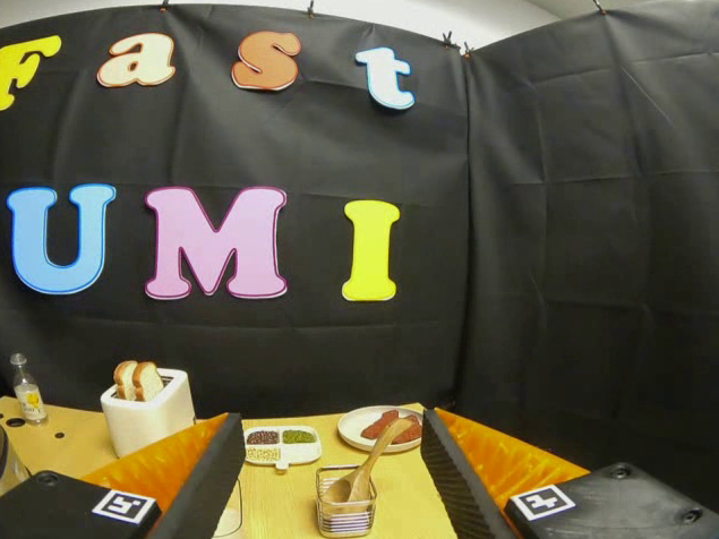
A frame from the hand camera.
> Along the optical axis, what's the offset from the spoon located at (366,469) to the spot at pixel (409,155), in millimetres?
The difference in camera distance, the spot at pixel (409,155) minus the spoon located at (366,469), is 702mm.
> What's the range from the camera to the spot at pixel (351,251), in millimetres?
The depth of the spot at pixel (351,251) is 1011mm.
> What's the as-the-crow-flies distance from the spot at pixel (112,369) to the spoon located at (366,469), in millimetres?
Going straight from the spot at pixel (112,369) to the spoon located at (366,469) covers 692mm.
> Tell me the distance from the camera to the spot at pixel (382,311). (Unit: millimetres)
Seen from the camera, the spot at pixel (382,311) lies at a depth of 1048mm.
